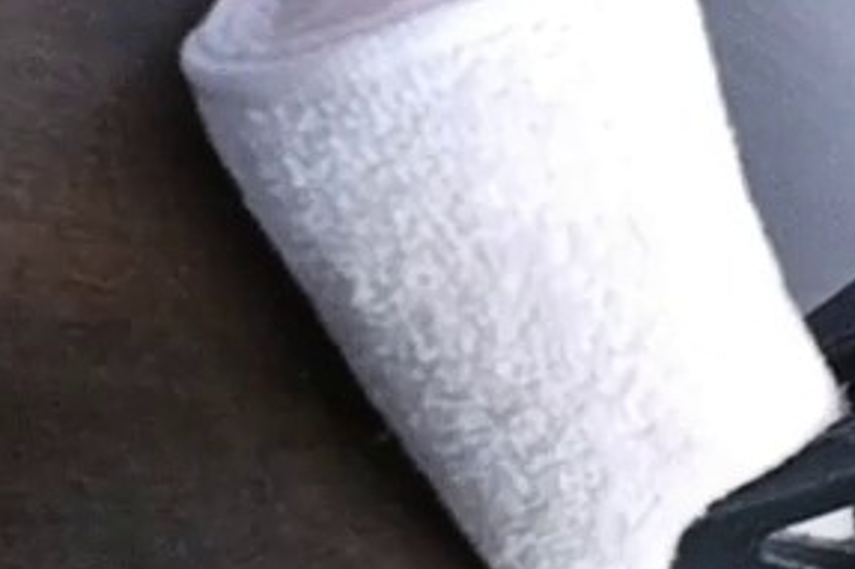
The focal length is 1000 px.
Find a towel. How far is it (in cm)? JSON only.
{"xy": [460, 90], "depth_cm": 10.7}
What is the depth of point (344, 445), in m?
0.146
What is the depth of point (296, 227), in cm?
11.9
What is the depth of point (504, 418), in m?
0.131
